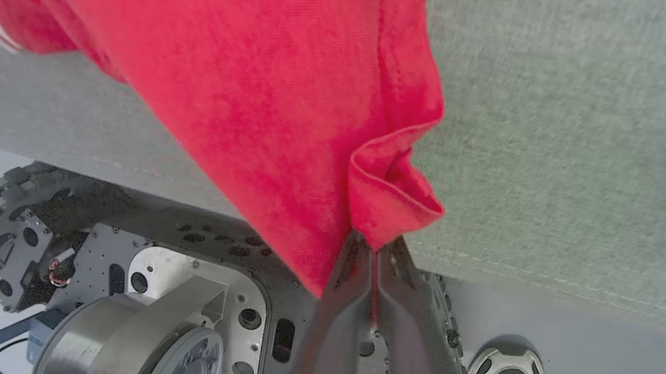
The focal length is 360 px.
Camera-to-spot at (605, 17) range?
A: 39 mm
B: 18 mm
C: 83 mm
C

In this picture, how far from the camera is the spot at (464, 134)?
A: 57 mm
B: 30 mm
C: 213 mm
D: 110 mm
D

Estimate the camera's range to the spot at (532, 137).
A: 104 mm
B: 66 mm
C: 42 mm
D: 26 mm
A

the depth at the spot at (561, 209)?
A: 111 mm
B: 56 mm
A

Estimate depth: the spot at (530, 28).
A: 47 mm
B: 90 mm
B

